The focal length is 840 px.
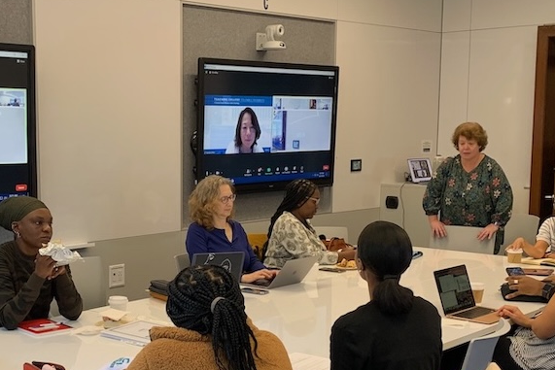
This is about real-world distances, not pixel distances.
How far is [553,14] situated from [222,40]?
334 cm

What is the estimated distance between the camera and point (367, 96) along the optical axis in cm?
785

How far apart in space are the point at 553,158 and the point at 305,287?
4588mm

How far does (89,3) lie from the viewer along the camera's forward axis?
541 centimetres

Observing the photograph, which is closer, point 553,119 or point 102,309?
point 102,309

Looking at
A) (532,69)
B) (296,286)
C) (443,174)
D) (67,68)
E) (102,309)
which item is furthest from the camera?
(532,69)

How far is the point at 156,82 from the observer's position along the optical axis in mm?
5912

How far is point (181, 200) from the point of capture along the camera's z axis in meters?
6.17

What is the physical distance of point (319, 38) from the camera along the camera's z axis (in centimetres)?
735

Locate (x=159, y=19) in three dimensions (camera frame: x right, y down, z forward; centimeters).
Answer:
(-83, -115, 590)

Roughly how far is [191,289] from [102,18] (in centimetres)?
375

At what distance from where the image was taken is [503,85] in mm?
8373

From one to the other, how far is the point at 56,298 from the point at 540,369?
212 centimetres

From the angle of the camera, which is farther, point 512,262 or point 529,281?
point 512,262

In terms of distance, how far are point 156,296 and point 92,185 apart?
169 centimetres

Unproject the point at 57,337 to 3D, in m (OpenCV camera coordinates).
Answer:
(-0.89, 0.62, 3.30)

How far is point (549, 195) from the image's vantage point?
8156 millimetres

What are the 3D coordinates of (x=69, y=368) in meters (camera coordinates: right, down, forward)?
(-0.73, 0.65, 2.87)

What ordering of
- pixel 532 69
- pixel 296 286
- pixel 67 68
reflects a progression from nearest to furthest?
pixel 296 286 → pixel 67 68 → pixel 532 69

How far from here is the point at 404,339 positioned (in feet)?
8.71

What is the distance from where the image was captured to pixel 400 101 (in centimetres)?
828

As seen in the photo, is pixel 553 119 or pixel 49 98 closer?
pixel 49 98

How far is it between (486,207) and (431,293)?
2.29m
